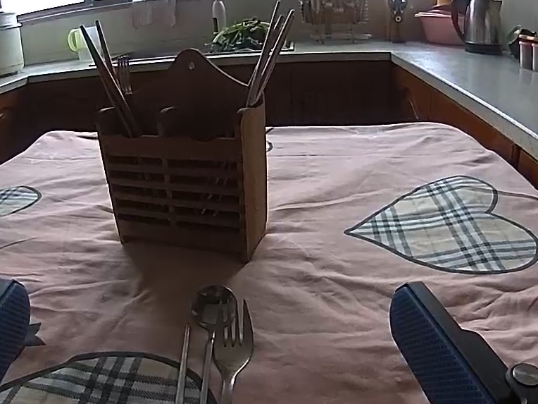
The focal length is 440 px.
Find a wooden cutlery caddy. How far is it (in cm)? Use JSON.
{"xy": [191, 183], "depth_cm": 38.9}
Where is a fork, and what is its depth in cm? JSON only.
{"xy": [234, 339], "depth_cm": 28.8}
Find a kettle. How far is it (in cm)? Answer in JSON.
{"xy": [481, 34], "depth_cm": 129.9}
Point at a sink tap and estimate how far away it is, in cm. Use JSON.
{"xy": [219, 5], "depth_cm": 187.3}
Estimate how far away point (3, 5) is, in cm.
242.2
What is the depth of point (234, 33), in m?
1.752
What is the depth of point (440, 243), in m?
0.364
